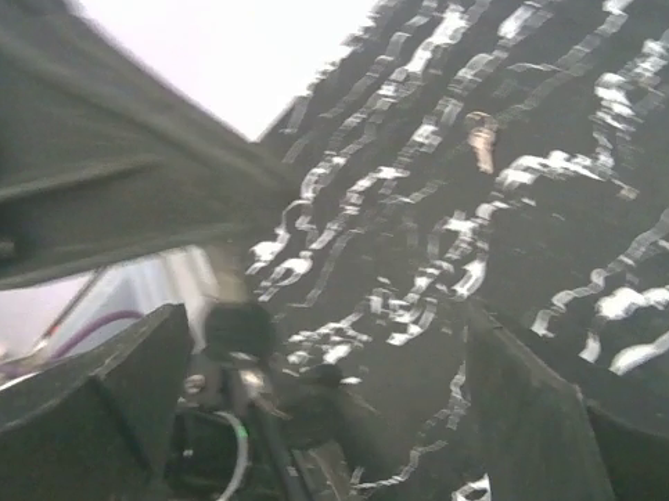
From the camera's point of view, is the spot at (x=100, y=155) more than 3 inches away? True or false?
true
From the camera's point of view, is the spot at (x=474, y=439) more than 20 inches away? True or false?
false
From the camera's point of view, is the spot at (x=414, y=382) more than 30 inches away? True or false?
false
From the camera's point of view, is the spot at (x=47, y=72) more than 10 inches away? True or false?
false
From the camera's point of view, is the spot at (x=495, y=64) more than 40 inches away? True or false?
false
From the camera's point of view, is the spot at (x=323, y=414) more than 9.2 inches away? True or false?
true
